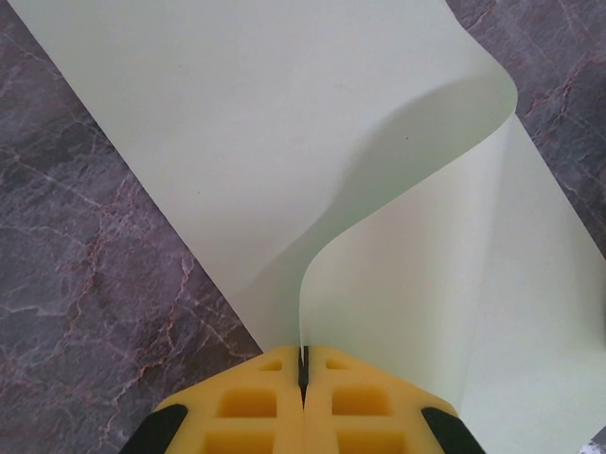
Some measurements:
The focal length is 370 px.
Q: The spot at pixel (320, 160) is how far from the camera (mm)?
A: 98
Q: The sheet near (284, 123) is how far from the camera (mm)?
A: 97
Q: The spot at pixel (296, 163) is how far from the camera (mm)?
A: 97
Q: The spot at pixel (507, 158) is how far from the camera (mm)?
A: 106
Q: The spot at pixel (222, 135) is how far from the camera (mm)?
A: 95
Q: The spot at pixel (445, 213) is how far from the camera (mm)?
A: 102
